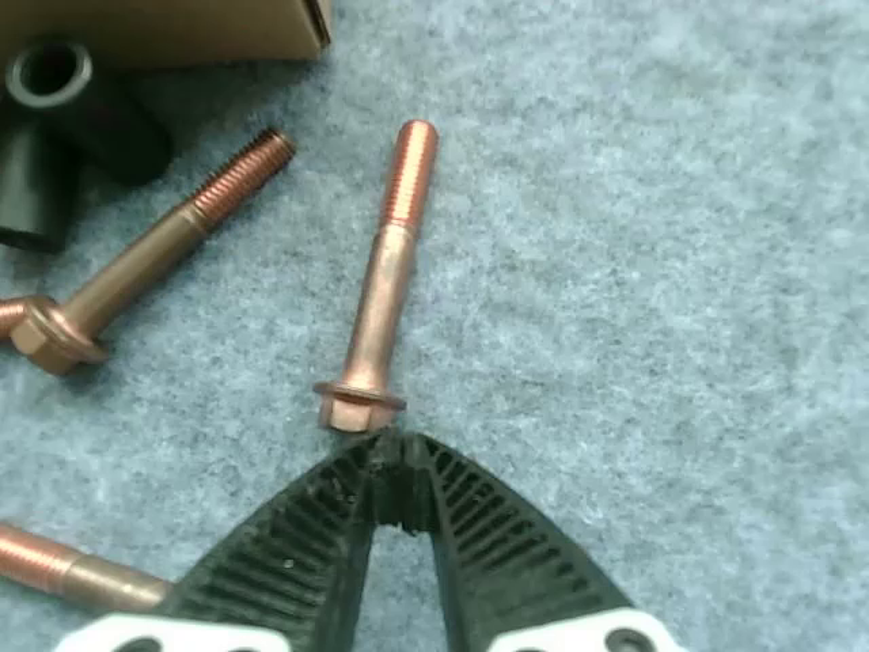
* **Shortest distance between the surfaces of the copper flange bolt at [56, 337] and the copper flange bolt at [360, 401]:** 2.4 cm
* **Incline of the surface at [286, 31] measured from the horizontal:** 89 degrees
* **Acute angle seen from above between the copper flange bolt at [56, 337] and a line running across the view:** 41 degrees
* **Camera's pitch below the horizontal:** 80 degrees
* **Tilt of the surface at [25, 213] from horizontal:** 33 degrees
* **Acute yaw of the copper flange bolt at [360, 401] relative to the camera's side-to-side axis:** 83 degrees
